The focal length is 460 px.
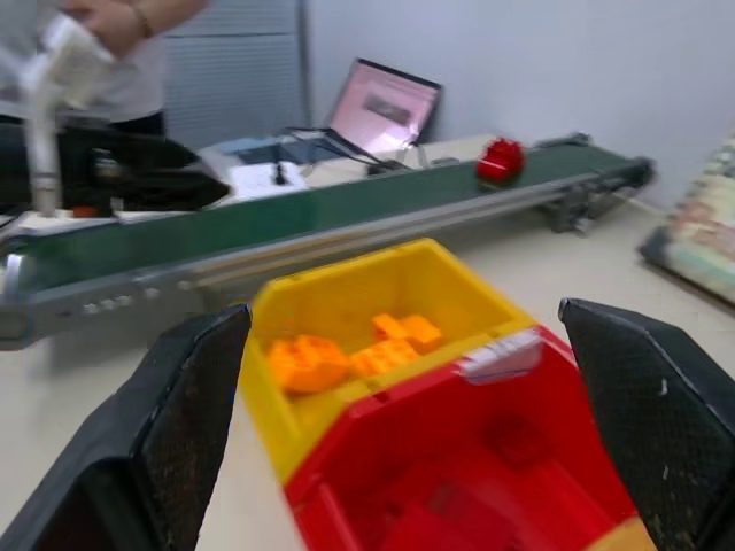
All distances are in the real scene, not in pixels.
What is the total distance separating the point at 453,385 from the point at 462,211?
0.246 meters

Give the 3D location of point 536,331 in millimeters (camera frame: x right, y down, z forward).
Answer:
(107, 34, 276)

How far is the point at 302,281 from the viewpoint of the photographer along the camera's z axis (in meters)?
0.314

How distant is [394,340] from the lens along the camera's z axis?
320mm

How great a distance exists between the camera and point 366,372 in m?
0.315

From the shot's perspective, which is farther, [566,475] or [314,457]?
[566,475]

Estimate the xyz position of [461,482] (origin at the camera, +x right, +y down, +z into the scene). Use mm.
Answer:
(58, 122, 265)

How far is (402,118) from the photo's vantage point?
104.5 centimetres

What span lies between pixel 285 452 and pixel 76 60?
24.6 centimetres

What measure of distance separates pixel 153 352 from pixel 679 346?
8.4cm

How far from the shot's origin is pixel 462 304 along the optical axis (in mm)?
337

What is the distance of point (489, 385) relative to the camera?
0.858 ft

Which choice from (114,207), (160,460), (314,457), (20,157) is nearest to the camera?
(160,460)

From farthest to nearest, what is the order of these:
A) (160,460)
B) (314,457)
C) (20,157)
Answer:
(20,157) → (314,457) → (160,460)

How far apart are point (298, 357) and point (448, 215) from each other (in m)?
0.212

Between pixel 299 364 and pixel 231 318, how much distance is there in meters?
0.228

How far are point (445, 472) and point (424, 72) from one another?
926 millimetres

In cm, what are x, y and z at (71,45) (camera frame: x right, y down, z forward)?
(-15.8, -12.5, 24.3)

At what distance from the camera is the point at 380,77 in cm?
113.0

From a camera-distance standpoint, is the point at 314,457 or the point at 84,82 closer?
the point at 314,457

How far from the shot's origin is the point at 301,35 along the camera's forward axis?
151.8 centimetres

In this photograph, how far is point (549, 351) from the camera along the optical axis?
27.1 centimetres
